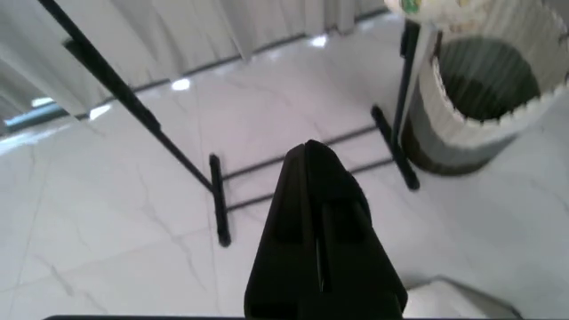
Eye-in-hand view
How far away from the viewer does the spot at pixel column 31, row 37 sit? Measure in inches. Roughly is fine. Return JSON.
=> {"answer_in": 48}
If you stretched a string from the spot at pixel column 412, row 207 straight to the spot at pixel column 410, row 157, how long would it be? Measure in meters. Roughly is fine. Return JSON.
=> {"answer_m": 0.19}
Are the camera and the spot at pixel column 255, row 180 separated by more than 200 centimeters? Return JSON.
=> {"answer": false}
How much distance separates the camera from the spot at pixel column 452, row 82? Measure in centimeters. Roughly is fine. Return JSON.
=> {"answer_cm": 107}
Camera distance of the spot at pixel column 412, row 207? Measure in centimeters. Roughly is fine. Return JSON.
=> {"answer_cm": 100}
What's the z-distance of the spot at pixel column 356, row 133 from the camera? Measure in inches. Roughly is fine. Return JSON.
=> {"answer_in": 47}
